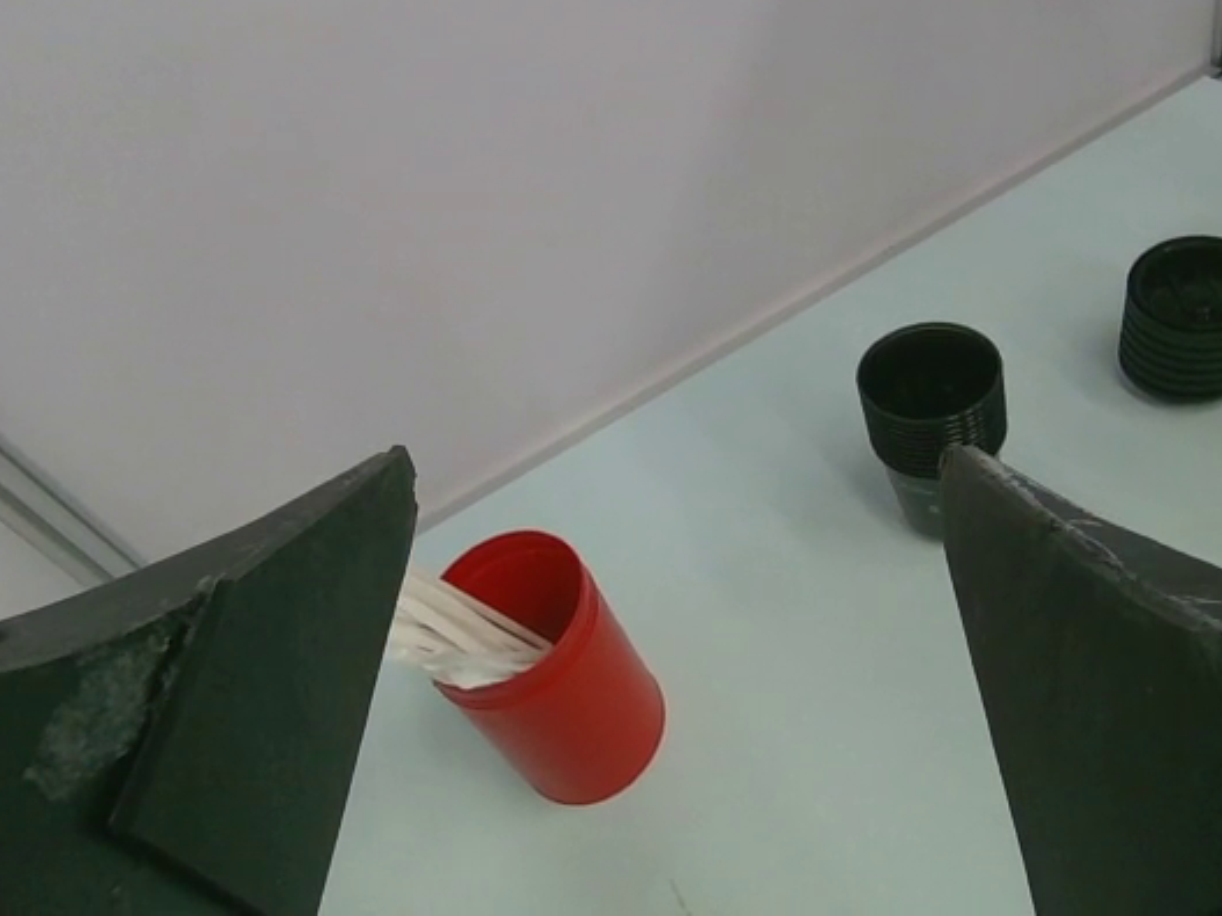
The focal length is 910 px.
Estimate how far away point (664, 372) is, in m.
0.87
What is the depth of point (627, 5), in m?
0.68
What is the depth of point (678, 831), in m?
0.55
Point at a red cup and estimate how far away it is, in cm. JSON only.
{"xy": [578, 720], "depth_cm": 52.2}
